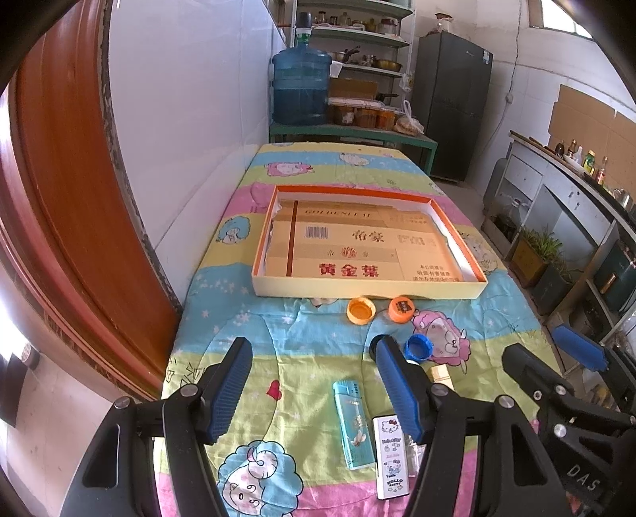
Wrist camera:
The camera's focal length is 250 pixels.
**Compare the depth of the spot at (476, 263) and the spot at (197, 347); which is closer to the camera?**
The nearer one is the spot at (197, 347).

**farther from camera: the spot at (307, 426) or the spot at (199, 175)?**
I'd go with the spot at (199, 175).

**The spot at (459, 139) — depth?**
About 1678 millimeters from the camera.

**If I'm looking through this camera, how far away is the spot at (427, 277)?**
It's 313 millimeters away.

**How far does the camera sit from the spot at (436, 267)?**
328 millimeters from the camera.

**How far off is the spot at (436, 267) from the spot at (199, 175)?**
Estimated: 373 millimeters.

